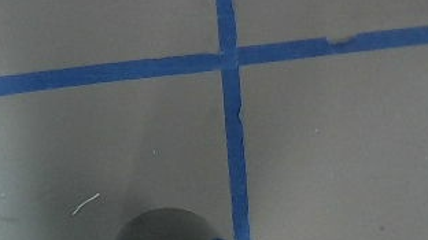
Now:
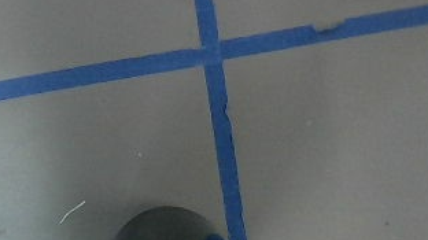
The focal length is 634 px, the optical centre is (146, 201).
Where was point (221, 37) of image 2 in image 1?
[239, 44]
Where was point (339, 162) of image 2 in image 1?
[342, 169]
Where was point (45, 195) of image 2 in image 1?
[61, 186]
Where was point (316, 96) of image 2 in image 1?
[324, 105]
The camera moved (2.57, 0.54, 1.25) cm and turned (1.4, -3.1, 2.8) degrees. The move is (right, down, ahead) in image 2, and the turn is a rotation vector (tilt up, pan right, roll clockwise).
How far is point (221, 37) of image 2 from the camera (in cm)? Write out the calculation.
Same point in image 1: (239, 44)
Lens distortion: small
Without the rotation = (239, 44) rotated by (-1.4, 3.1, -2.8) degrees = (266, 54)
Parallax in x = 266 − 221 = 45 px
Pixels from centre = 266 − 146 = 120 px
Depth = (focal length × move right − pixels from centre × move ahead) ÷ parallax = (634 × 2.57 − 120 × 1.25) ÷ 45 = (1629.38 − 150) ÷ 45 = 1479.38 ÷ 45 = 32.9 cm
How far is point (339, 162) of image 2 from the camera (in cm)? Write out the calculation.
Same point in image 1: (342, 169)
Lens distortion: small
Without the rotation = (342, 169) rotated by (-1.4, 3.1, -2.8) degrees = (379, 174)
Parallax in x = 379 − 339 = 40 px
Pixels from centre = 379 − 146 = 233 px
Depth = (focal length × move right − pixels from centre × move ahead) ÷ parallax = (634 × 2.57 − 233 × 1.25) ÷ 40 = (1629.38 − 291.25) ÷ 40 = 1338.13 ÷ 40 = 33.5 cm
